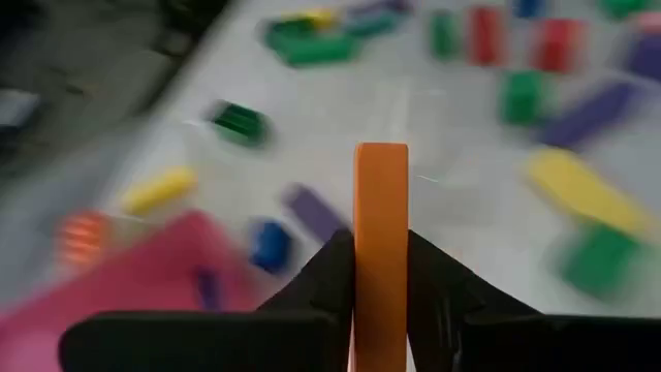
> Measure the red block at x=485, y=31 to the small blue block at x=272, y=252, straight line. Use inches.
About 11.5 inches.
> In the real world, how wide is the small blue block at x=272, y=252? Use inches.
About 1.0 inches.
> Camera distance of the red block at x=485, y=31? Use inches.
About 12.8 inches.
